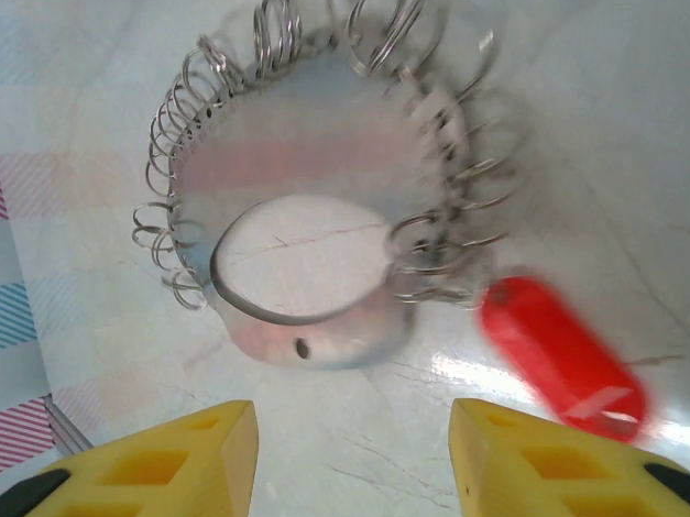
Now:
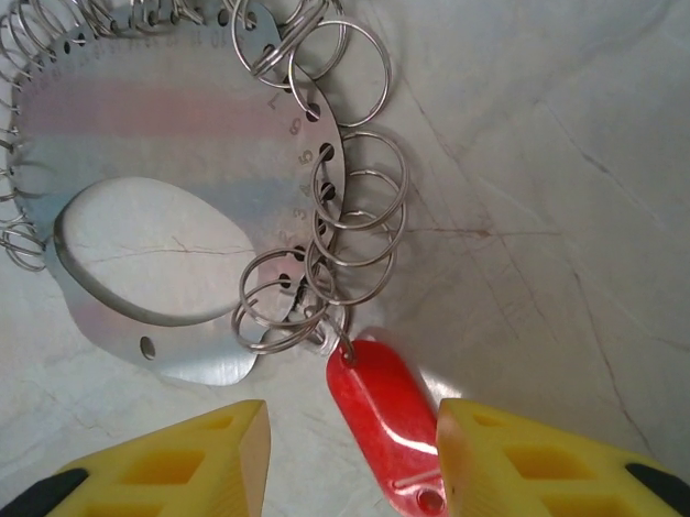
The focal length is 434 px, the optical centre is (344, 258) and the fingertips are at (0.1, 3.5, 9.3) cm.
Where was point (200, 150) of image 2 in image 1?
[328, 157]
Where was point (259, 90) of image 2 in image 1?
[372, 89]
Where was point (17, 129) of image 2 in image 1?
[174, 192]
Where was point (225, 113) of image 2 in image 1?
[342, 119]
